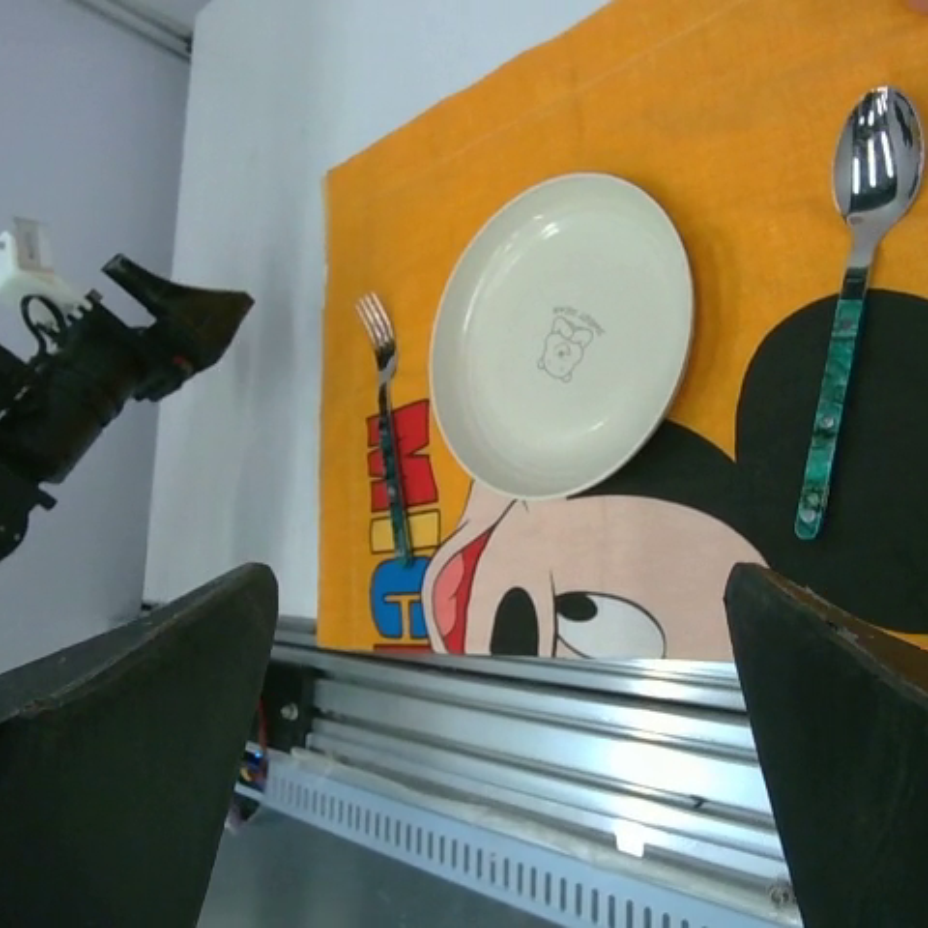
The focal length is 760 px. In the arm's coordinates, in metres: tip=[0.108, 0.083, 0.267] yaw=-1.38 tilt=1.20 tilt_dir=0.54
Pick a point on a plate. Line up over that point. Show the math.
Plate: pixel (563, 327)
Spot straight below the gripper: (877, 602)
Gap right in the picture ≈ -0.169 m
Gap up in the picture ≈ 0.171 m
Picture right, in the arm's axes = (cos(yaw), sin(yaw)) = (cos(-1.38), sin(-1.38)) = (0.190, -0.982)
Picture up, in the arm's axes = (-sin(yaw), cos(yaw)) = (0.982, 0.190)
Move = gap right * picture right + gap up * picture up = -0.169 * (0.190, -0.982) + 0.171 * (0.982, 0.190) = (0.136, 0.198) m
Target = tip + move = (0.108, 0.083) + (0.136, 0.198) = (0.244, 0.281) m
Distance to move = sqrt(0.136^2 + 0.198^2) = 0.240 m
Already lined up (within 0.02 m)? 0.240 >= 0.02, so no
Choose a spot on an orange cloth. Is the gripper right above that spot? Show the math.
Orange cloth: pixel (714, 105)
Spot straight below the gripper: (877, 602)
Gap right in the picture ≈ -0.061 m
Gap up in the picture ≈ 0.277 m
Picture right, in the arm's axes = (cos(yaw), sin(yaw)) = (cos(-1.38), sin(-1.38)) = (0.190, -0.982)
Picture up, in the arm's axes = (-sin(yaw), cos(yaw)) = (0.982, 0.190)
Move = gap right * picture right + gap up * picture up = -0.061 * (0.190, -0.982) + 0.277 * (0.982, 0.190) = (0.260, 0.113) m
Target = tip + move = (0.108, 0.083) + (0.260, 0.113) = (0.368, 0.196) m
Distance to move = sqrt(0.260^2 + 0.113^2) = 0.283 m
Lined up (within 0.02 m)? 0.283 >= 0.02, so no
